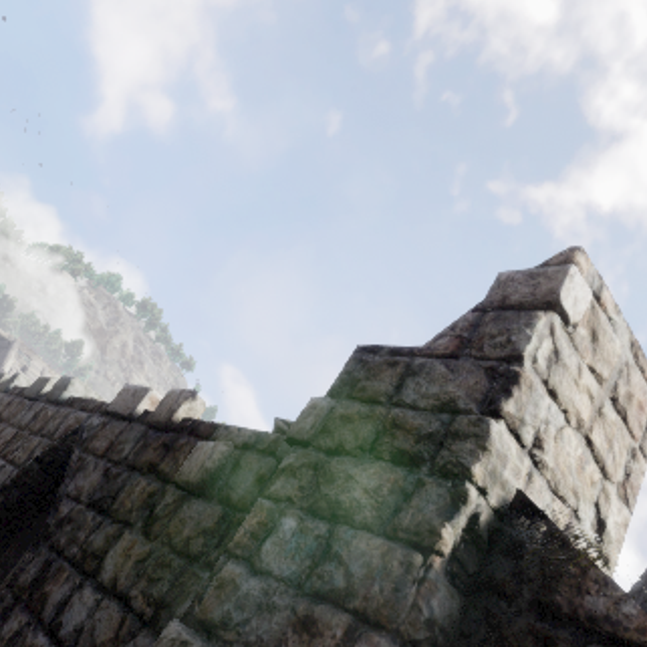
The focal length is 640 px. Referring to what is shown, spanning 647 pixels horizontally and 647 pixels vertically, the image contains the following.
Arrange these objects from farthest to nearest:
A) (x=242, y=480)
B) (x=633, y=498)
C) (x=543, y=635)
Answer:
(x=242, y=480), (x=633, y=498), (x=543, y=635)

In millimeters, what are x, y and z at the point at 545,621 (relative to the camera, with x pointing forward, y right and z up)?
(2872, 859, -1144)

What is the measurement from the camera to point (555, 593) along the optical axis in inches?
115

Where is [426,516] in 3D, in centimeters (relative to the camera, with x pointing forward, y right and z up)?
(316, 45, -85)

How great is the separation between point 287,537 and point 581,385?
1788 millimetres

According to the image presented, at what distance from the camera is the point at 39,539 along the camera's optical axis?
19.4ft

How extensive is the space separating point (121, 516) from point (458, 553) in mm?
3225

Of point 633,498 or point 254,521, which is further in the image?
point 633,498

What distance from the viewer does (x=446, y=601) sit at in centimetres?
304

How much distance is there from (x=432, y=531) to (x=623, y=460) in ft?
5.07

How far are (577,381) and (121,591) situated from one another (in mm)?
3304

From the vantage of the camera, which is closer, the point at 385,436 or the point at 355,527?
the point at 355,527

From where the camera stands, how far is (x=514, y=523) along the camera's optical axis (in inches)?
128

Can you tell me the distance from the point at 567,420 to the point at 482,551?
0.90 meters

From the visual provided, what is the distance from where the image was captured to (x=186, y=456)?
5393 mm

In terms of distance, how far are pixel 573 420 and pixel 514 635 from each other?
4.02 feet

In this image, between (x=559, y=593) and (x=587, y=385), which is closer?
(x=559, y=593)

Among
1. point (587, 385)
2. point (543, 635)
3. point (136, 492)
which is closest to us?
point (543, 635)

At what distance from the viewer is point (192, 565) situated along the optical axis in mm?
4442

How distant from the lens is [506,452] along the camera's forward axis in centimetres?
334

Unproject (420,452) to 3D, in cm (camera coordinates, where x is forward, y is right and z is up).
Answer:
(346, 47, -62)

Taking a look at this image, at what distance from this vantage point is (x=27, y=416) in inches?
336

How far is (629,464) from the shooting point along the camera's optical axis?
4065 mm
